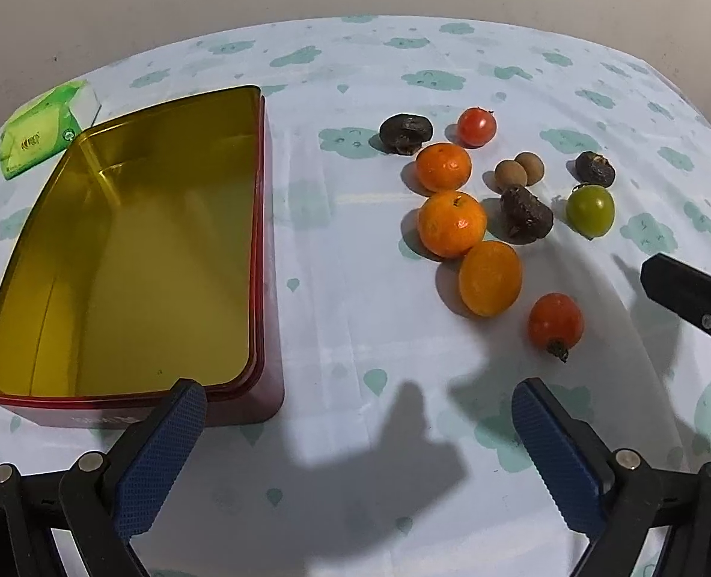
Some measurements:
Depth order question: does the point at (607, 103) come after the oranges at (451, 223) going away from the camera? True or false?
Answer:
True
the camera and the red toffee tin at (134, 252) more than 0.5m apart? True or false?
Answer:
False
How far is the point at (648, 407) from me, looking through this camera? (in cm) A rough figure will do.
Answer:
16
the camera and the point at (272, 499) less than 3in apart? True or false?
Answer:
False
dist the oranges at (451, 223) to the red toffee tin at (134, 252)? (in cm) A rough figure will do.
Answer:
21
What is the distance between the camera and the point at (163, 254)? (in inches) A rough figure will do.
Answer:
9
